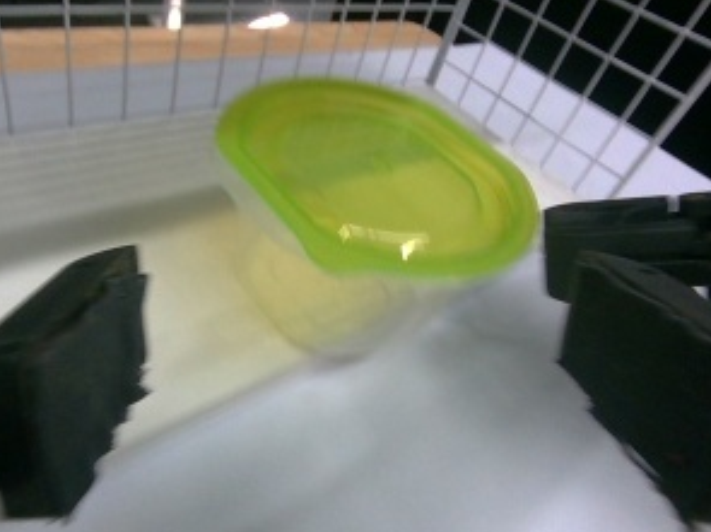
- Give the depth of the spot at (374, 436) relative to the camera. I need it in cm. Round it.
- About 19cm
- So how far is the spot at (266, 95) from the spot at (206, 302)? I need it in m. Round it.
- About 0.08m
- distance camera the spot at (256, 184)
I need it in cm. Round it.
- About 14cm
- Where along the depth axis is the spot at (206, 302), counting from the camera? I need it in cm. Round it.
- About 19cm
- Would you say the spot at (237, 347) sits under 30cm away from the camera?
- Yep
